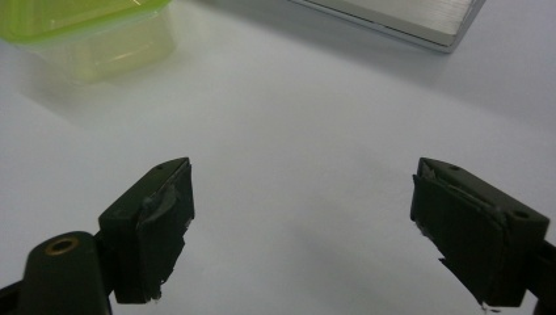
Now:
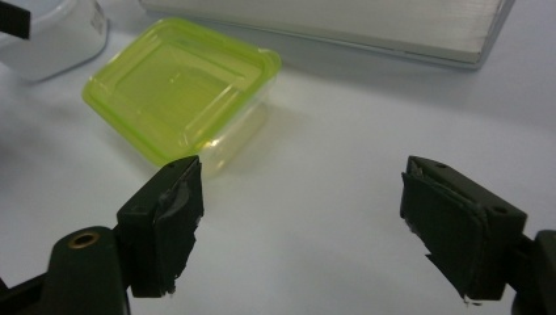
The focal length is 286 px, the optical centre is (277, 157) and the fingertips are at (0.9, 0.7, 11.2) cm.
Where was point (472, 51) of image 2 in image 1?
[447, 33]
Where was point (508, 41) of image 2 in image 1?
[477, 33]
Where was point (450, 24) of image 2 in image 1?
[430, 6]
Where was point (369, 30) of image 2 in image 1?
out of view
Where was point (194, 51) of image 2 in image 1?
out of view
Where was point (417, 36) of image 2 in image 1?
[398, 11]
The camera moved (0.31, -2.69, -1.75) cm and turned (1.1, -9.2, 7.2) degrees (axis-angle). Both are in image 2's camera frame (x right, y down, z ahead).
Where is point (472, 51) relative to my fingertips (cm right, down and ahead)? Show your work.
Match in image 1: (447, 33)
Lens distortion: small
Corrected for the turn = (447, 33) rotated by (-1.1, 9.2, -7.2) degrees = (495, 0)
Disparity in y = 0 - 51 = -51 px
Pixels from centre = 0 - 157 = -157 px
Depth = (focal length * move down - pixels from centre * move ahead) / disparity = (286 * (-2.69) - (-157) * (-1.75)) / (-51) = (-769.34 - 274.75) / (-51) = -1044.09 / (-51) = 20.5 cm
Right of the camera: about 14.2 cm
Down from the camera: about -7.6 cm
From the fingertips = (right, down, depth) - fingertips = (14.2, -7.6, 20.5) - (0.9, 0.7, 11.2) = (13.3, -8.3, 9.3) cm
Between the fingers? no
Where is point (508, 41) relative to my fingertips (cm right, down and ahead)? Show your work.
Match in image 1: (477, 33)
Lens distortion: small
Corrected for the turn = (477, 33) rotated by (-1.1, 9.2, -7.2) degrees = (532, -7)
Disparity in y = -7 - 41 = -48 px
Pixels from centre = -7 - 157 = -164 px
Depth = (focal length * move down - pixels from centre * move ahead) / disparity = (286 * (-2.69) - (-164) * (-1.75)) / (-48) = (-769.34 - 287) / (-48) = -1056.34 / (-48) = 22.0 cm
Right of the camera: about 17.9 cm
Down from the camera: about -9.0 cm
From the fingertips = (right, down, depth) - fingertips = (17.9, -9.0, 22.0) - (0.9, 0.7, 11.2) = (17.0, -9.7, 10.8) cm
Between the fingers? no
